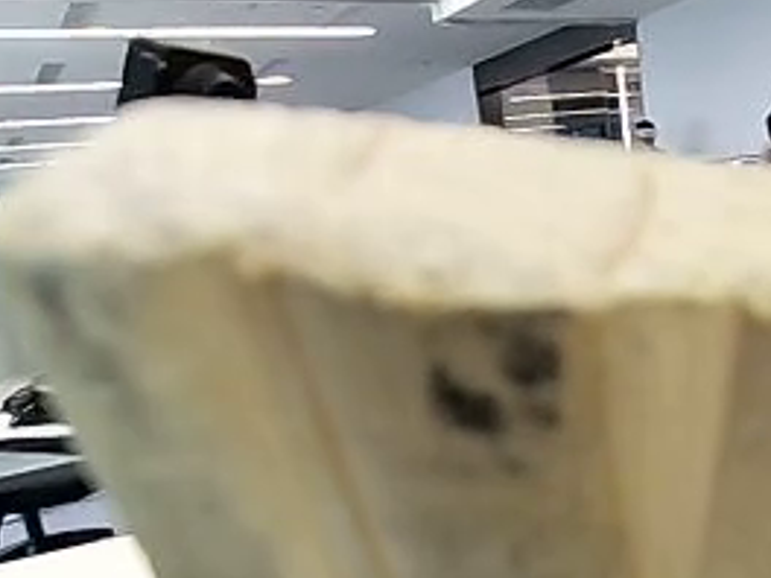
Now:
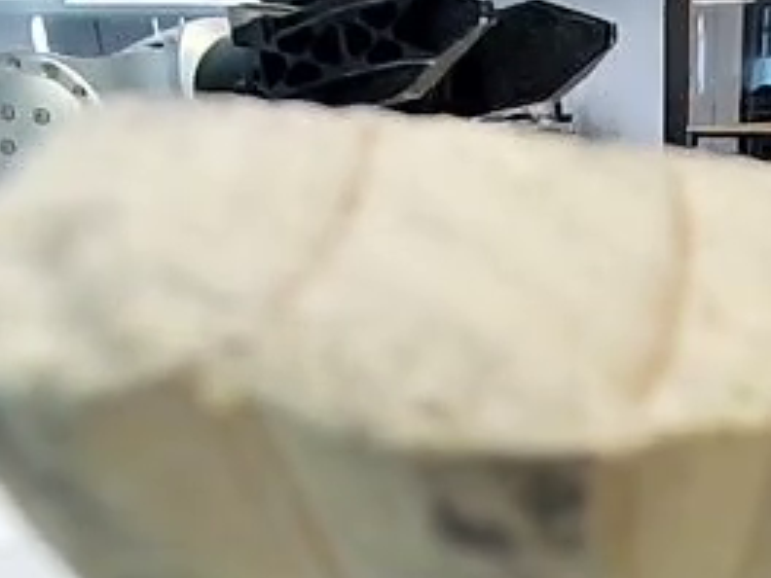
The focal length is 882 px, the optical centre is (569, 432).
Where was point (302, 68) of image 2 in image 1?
hidden
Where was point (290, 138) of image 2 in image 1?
on the gripper
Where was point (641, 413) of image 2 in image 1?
moved
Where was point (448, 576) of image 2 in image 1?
moved
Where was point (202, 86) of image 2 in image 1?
hidden
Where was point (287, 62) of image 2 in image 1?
hidden
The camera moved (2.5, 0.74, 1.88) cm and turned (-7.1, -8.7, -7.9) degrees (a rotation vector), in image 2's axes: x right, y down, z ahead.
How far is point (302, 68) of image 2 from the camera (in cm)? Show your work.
Same point in image 1: hidden, so can't triangulate
Depth by eye ≈ 26.0 cm
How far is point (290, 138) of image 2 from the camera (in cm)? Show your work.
Same point in image 1: it moves with the camera, so can't triangulate
Depth by eye ≈ 5.2 cm
